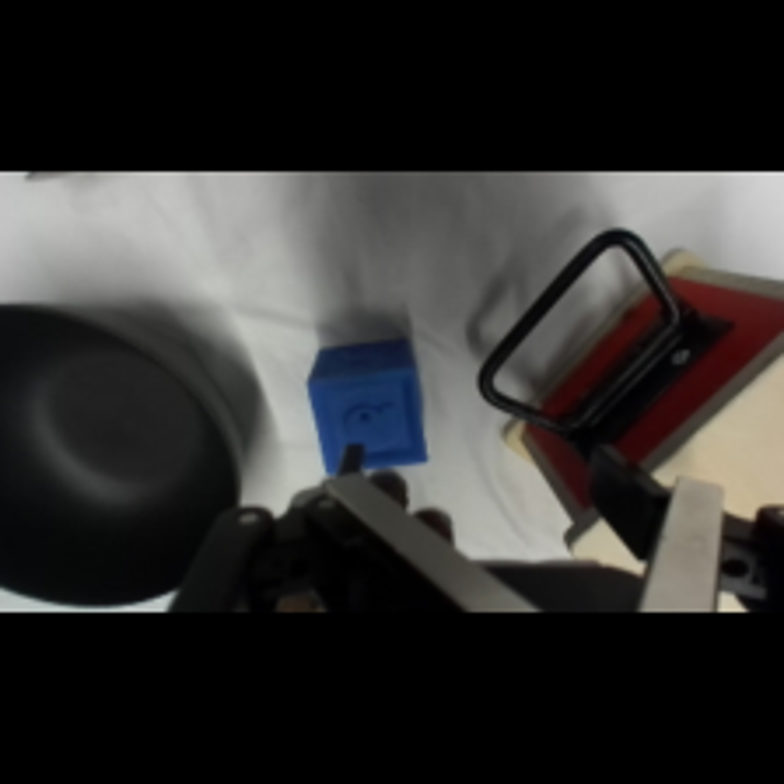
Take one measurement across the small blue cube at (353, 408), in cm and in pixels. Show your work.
Real span ≈ 5.2 cm
Opposite edges: (316, 413), (420, 400)
Span in the image = √((420 - 316)² + (413 - 400)²) = 105 px
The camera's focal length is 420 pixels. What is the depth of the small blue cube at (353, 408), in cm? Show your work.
Distance = focal length · real span / span in the image = 420 · 5.2 / 105 = 20.8 cm
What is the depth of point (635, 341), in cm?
21.3
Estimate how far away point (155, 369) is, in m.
0.25
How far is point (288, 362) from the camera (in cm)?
25.3
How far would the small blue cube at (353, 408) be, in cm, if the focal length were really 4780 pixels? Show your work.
Distance = focal length · real span / span in the image = 4780 · 5.2 / 105 = 236.7 cm
